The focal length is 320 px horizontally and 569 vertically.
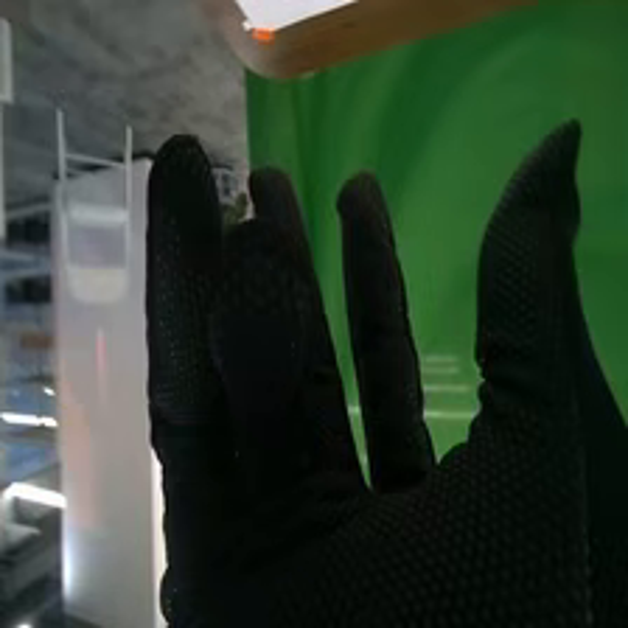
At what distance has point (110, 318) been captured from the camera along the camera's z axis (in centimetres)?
264.1

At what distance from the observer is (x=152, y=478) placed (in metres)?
2.570

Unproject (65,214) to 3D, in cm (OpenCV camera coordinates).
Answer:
(-196.3, -43.0, 245.2)

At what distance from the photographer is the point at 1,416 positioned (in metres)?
3.174

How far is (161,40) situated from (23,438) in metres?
2.999

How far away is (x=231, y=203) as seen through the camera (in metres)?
2.806

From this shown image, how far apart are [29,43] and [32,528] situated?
2.847 metres

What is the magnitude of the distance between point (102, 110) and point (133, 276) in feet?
2.664

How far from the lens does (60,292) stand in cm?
274.0

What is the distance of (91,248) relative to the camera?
2508 mm

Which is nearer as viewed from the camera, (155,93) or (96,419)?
(155,93)

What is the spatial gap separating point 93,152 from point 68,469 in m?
1.539

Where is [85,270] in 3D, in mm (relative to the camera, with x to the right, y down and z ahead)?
(-1869, -189, 2535)

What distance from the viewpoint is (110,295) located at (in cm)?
253.0

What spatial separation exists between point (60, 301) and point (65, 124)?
41.01 inches

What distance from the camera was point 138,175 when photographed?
2594 mm

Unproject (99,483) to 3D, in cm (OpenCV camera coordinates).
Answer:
(-183.4, 81.3, 264.6)

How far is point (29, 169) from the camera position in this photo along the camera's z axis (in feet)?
8.380

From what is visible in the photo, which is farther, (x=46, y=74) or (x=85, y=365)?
(x=85, y=365)

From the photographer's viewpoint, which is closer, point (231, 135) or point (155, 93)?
point (155, 93)

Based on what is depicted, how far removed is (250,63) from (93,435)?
120.21 inches
